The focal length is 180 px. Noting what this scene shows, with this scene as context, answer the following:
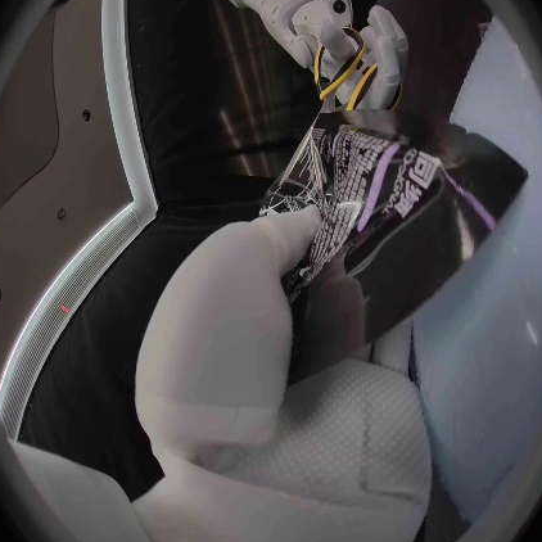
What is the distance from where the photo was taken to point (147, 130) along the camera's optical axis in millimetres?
901

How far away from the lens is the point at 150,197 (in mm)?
1181

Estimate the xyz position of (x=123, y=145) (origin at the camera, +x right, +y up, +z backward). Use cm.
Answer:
(-103.0, 68.0, -83.4)

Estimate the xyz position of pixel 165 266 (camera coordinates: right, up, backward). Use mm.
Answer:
(-630, 15, -931)

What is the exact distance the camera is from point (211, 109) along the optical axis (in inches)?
33.21

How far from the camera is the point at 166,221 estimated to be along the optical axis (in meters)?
1.237

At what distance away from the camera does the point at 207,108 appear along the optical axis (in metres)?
0.838

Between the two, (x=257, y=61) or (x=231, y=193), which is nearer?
(x=257, y=61)

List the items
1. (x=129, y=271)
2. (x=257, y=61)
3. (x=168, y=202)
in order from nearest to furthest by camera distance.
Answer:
(x=257, y=61) → (x=129, y=271) → (x=168, y=202)

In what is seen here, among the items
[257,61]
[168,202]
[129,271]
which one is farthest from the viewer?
[168,202]

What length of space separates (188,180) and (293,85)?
2.902 ft

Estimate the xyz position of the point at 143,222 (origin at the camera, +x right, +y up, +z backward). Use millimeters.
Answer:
(-1039, 300, -1176)

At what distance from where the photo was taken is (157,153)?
3.331ft

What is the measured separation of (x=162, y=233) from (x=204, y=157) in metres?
0.546

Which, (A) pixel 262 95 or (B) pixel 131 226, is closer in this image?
(A) pixel 262 95

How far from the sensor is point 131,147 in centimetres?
88.9

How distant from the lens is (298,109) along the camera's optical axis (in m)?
0.790

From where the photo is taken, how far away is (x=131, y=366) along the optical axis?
561 millimetres

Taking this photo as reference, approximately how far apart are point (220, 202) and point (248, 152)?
39.0 cm

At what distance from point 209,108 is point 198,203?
58.4 centimetres

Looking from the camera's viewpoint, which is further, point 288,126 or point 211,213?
point 211,213

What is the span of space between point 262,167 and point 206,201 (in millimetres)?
497

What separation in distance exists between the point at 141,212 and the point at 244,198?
2.788ft
